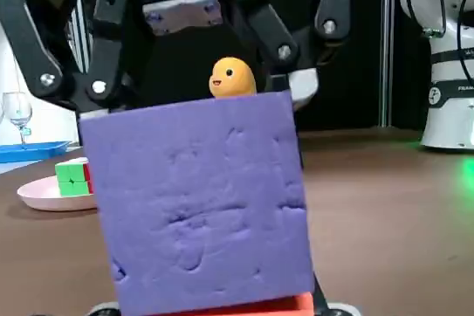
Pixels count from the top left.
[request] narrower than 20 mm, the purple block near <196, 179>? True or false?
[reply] False
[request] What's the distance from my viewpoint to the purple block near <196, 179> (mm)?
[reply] 91 mm
